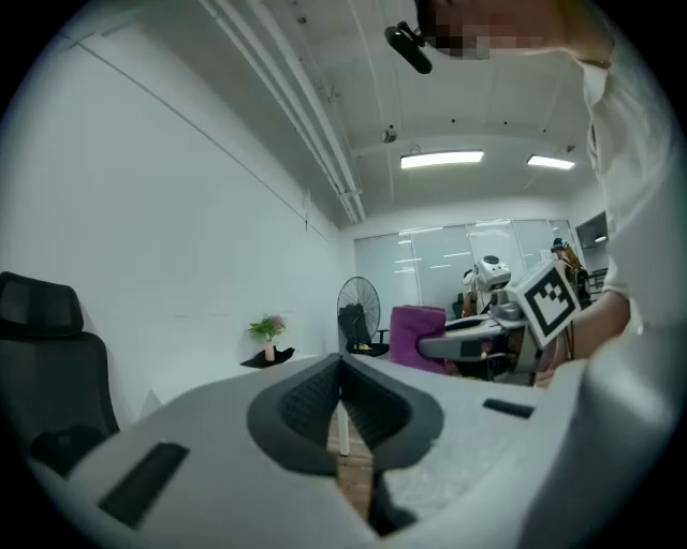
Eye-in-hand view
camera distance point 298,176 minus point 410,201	-112 cm
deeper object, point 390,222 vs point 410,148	point 390,222
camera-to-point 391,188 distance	275 cm
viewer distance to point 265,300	116 cm
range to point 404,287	282 cm
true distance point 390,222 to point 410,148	139 cm
